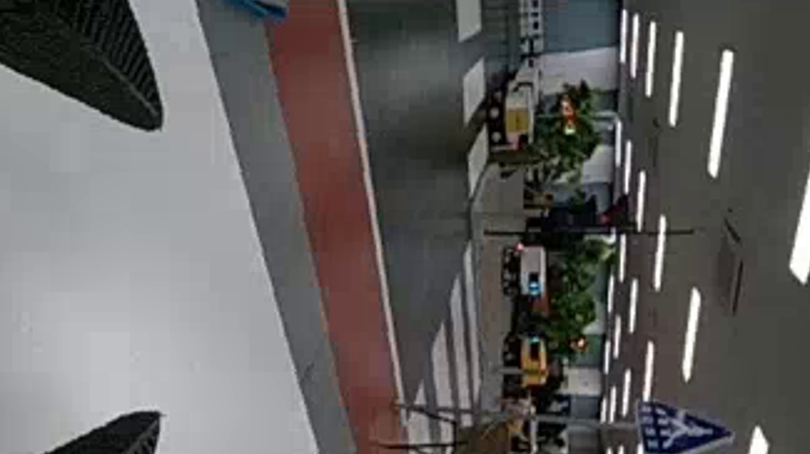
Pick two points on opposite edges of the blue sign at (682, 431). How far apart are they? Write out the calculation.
Physical size ≈ 48.8 cm
Opposite edges: (639, 431), (731, 431)
Apparent size = 731 - 639 = 92 px
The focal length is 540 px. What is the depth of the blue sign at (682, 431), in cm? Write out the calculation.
Distance from the camera = focal length · physical size / apparent size = 540 · 48.8 / 92 = 286.4 cm
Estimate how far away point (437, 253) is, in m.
4.747
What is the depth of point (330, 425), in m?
2.696
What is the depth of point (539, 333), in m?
9.040
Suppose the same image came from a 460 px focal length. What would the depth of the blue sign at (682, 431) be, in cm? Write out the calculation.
Distance from the camera = focal length · physical size / apparent size = 460 · 48.8 / 92 = 244.0 cm
